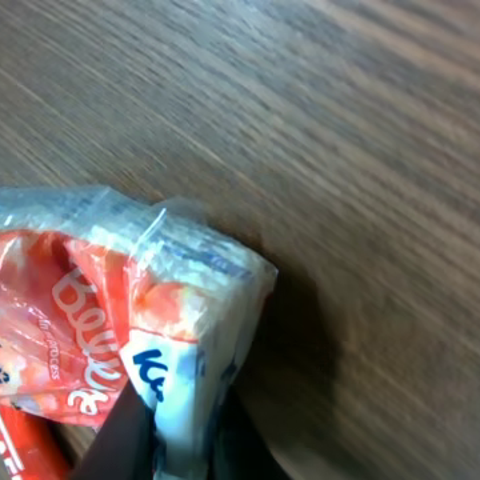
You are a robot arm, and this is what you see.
The move that takes the tool tip to the bag at x=106, y=294, in its own frame, is 1.5cm left, 2.7cm up and 0.2cm back.
